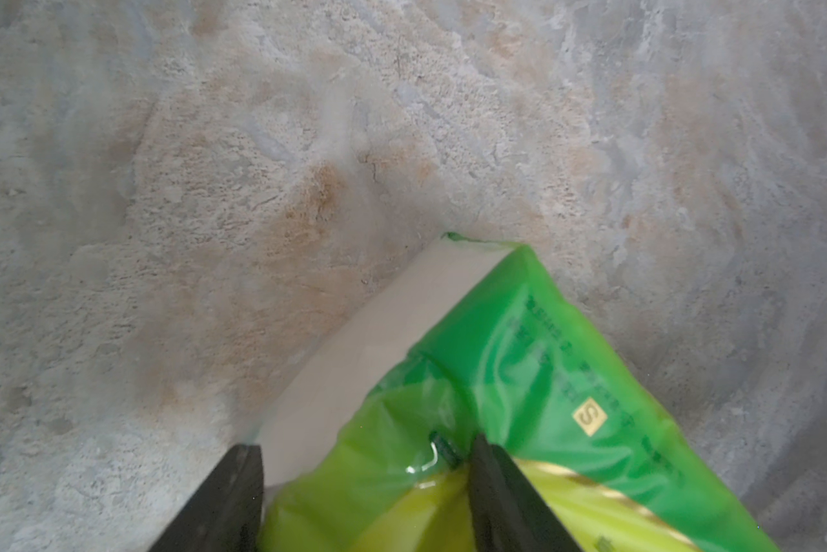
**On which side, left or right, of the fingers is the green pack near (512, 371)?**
right

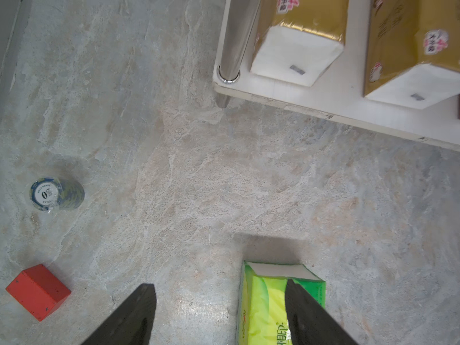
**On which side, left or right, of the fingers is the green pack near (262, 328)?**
right

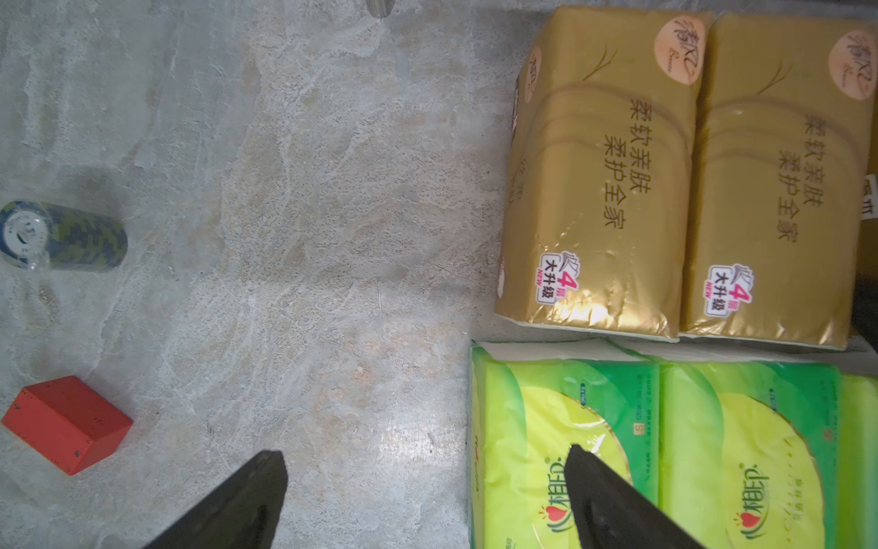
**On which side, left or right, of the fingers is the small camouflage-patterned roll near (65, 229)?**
left

